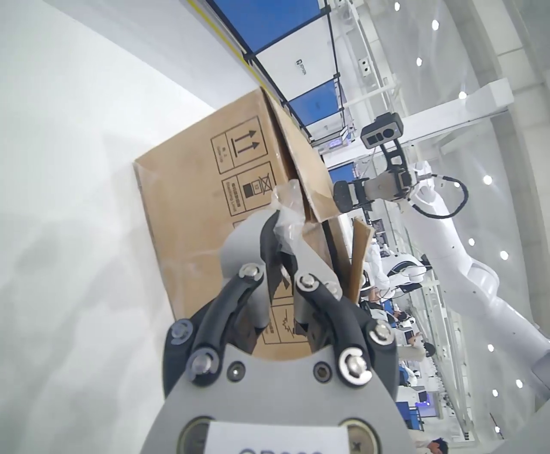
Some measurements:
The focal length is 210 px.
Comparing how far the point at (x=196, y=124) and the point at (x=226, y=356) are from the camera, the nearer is the point at (x=226, y=356).
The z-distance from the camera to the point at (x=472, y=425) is 447.9 centimeters.
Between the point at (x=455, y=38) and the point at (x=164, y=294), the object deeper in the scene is the point at (x=455, y=38).
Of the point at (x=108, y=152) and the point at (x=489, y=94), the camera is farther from the point at (x=489, y=94).
